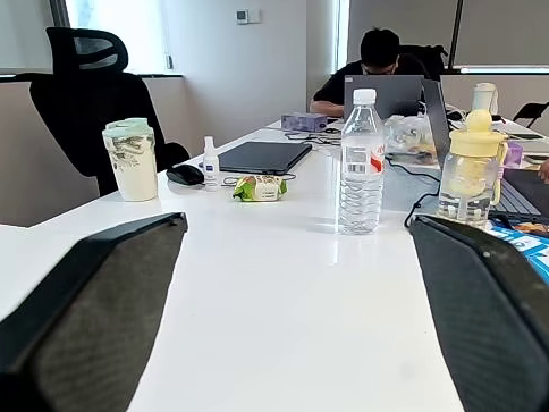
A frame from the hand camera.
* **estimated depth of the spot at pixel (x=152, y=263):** 8cm
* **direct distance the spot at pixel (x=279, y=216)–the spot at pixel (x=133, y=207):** 29cm
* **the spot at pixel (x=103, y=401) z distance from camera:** 7cm
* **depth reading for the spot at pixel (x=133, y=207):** 69cm
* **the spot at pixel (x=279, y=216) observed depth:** 61cm
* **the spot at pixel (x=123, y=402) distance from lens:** 7cm
